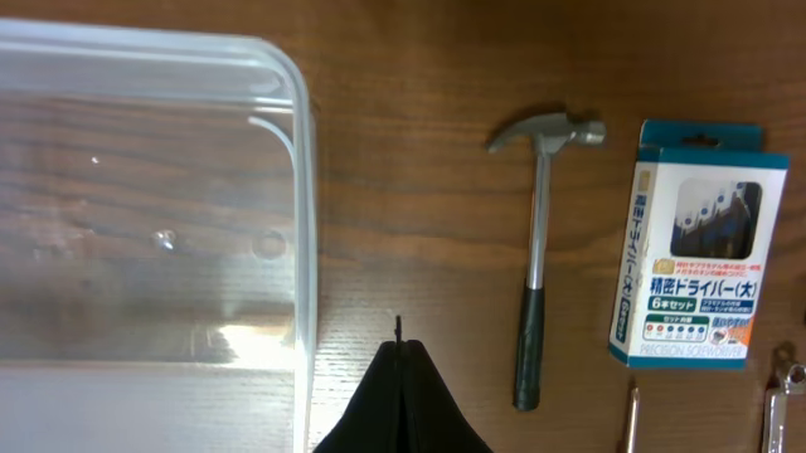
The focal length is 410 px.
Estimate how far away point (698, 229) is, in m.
0.229
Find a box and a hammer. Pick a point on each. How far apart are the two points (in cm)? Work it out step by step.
Box: at (707, 180), depth ~ 22.6 cm
Hammer: at (552, 131), depth ~ 22.6 cm
Offset in the image plane ~ 9.1 cm
Depth offset = 22.6 - 22.6 = 0.0 cm
Total distance = sqrt(offset in the image plane**2 + depth offset**2) = sqrt(9.1**2 + 0.0**2) = 9.1 cm
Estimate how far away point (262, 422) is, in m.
0.261
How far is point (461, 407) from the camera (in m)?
0.267
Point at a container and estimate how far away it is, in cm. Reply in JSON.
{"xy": [158, 203], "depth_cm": 23.5}
